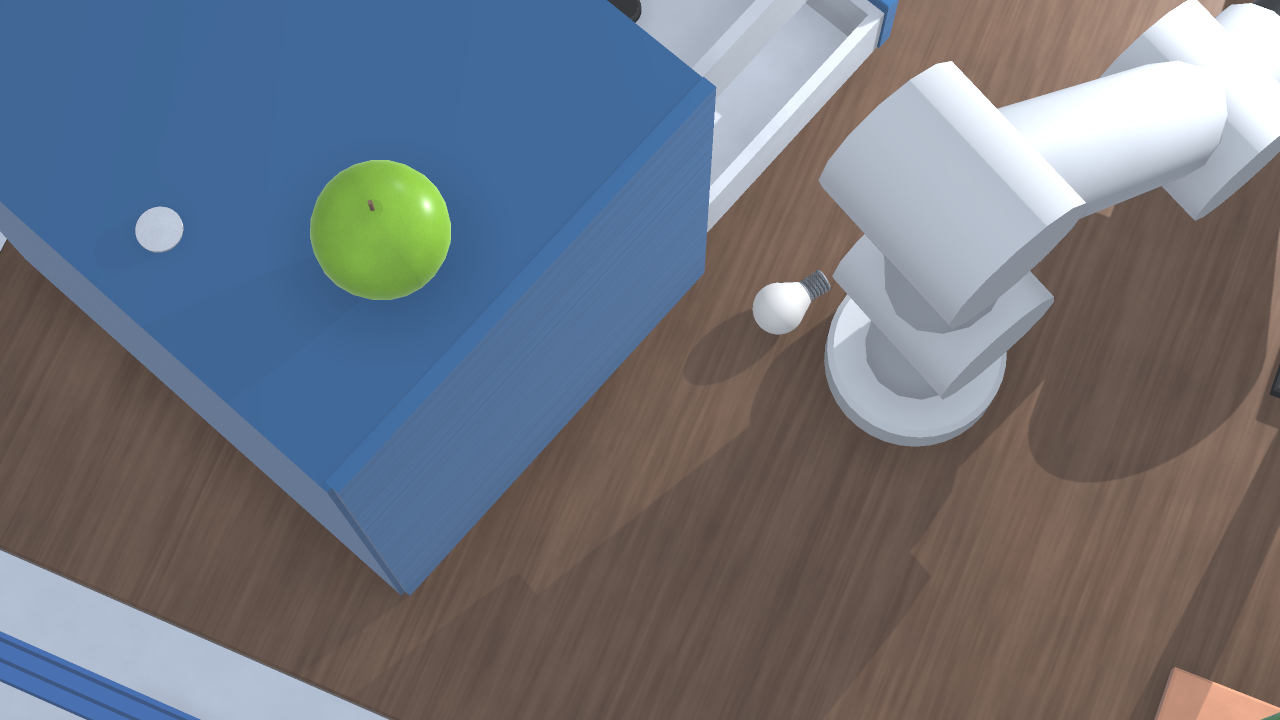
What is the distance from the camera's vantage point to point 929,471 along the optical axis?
146.6 cm

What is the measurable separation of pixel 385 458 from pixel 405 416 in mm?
32

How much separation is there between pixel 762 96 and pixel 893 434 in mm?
264

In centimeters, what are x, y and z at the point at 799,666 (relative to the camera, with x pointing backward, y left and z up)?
(-143.1, -10.6, -20.4)

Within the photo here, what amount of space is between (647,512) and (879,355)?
193mm

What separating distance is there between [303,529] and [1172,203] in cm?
64.6

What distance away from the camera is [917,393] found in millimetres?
1430

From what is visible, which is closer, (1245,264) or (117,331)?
(117,331)

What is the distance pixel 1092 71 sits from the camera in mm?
1542

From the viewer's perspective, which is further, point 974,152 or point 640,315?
point 640,315

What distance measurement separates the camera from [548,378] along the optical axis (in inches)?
52.65

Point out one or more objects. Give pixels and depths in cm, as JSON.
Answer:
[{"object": "bulb", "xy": [787, 302], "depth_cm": 146.2}]

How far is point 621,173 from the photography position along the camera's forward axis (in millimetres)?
1170

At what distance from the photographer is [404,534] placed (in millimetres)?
1310

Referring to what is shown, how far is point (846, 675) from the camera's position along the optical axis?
56.27 inches

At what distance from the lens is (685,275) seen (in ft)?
4.79

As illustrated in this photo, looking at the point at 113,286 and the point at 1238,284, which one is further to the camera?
the point at 1238,284

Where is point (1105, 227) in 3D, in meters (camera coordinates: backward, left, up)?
(-1.511, -0.327, 0.093)
